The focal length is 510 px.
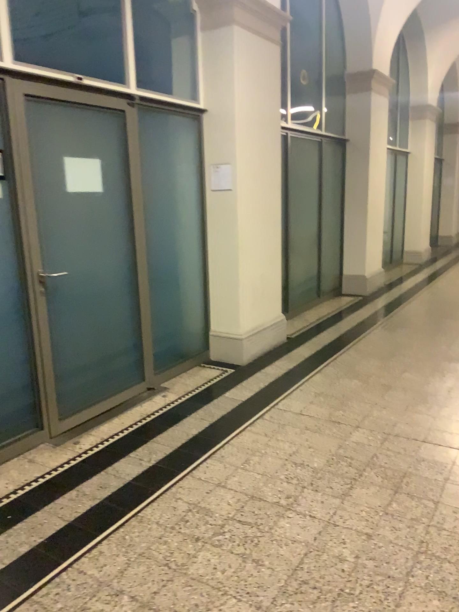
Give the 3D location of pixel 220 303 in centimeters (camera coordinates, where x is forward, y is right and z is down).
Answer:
(453, -8, 4)

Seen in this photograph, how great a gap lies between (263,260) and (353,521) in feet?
9.38

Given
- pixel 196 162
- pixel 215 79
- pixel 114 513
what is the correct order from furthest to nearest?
pixel 196 162
pixel 215 79
pixel 114 513

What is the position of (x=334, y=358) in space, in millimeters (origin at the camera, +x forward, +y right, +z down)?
(4535, 946, 528)

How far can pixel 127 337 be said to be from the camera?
3.81m

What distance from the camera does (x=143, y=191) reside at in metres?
3.71

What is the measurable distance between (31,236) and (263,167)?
2.40m

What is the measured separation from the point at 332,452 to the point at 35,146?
2486 mm

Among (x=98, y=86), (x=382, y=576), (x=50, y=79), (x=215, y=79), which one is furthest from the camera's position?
(x=215, y=79)

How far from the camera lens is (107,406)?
365 cm

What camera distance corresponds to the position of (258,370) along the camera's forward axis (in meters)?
4.35

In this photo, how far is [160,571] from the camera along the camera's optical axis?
2.06m

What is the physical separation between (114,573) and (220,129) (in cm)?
332

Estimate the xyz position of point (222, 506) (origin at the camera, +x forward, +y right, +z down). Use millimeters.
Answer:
(2457, -30, 1001)

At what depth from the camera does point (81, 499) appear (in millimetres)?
2549

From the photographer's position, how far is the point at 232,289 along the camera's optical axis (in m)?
4.50

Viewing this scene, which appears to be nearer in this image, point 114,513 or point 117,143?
point 114,513

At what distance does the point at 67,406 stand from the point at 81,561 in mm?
1396

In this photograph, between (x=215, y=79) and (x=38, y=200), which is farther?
(x=215, y=79)

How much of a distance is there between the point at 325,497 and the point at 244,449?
64 centimetres

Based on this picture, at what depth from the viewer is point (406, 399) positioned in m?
3.66

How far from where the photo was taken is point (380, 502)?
8.06 feet

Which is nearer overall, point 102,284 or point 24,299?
point 24,299
